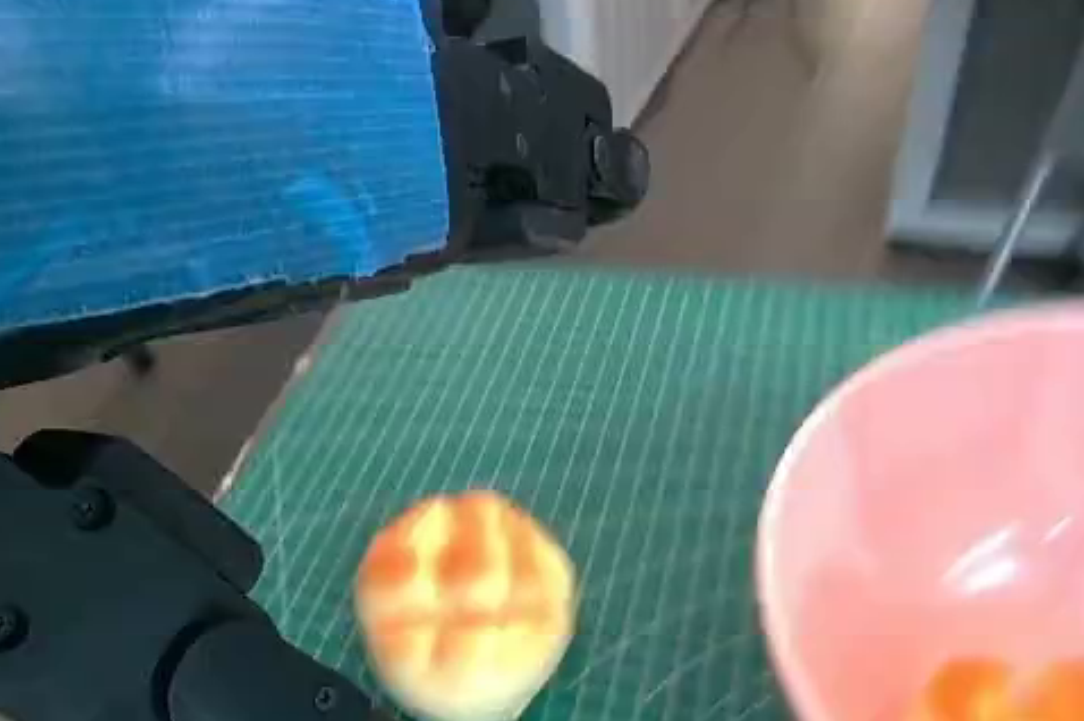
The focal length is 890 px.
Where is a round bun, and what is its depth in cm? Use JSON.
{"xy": [466, 608], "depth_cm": 28.5}
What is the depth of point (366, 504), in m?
0.382
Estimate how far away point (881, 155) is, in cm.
171.2
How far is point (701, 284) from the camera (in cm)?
44.9
